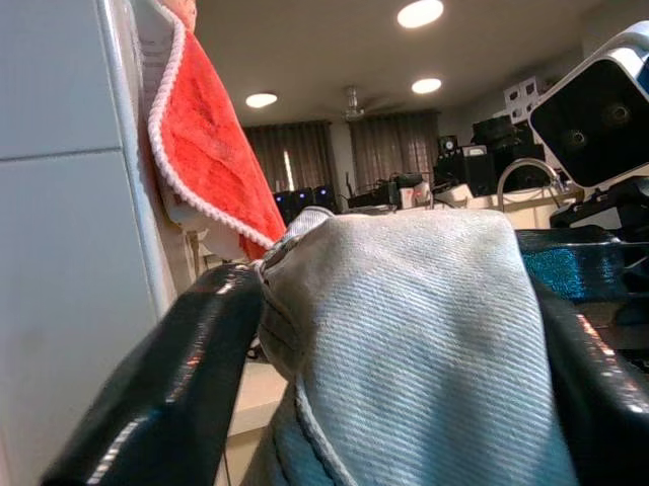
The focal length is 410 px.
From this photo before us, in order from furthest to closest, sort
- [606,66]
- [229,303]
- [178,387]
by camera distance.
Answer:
[606,66], [229,303], [178,387]

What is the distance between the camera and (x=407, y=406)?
65mm

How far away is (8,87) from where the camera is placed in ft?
0.944

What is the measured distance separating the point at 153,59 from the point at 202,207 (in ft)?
0.505

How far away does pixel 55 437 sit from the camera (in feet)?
0.963

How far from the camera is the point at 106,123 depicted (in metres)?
0.311

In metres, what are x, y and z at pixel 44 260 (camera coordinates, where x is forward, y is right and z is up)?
(0.293, -0.203, -0.013)

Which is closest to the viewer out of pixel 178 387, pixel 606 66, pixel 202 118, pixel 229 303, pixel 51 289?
pixel 178 387

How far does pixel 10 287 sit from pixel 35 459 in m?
0.122

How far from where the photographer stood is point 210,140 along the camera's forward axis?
417 mm

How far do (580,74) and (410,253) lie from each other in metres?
0.122

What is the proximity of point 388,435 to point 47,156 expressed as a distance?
329mm

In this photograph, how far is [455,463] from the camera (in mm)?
61

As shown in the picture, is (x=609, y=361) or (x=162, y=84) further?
(x=162, y=84)

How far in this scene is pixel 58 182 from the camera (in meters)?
0.298

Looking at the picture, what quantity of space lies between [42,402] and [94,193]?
15.3 cm

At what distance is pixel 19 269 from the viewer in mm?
287

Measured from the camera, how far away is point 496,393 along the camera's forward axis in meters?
0.062

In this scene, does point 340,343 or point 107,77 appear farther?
point 107,77

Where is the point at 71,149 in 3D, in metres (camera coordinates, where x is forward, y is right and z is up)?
(0.301, -0.189, 0.069)

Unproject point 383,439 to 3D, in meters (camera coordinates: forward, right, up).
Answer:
(0.063, 0.008, -0.030)

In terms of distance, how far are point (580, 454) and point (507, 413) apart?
11 mm

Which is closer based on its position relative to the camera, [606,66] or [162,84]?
[606,66]
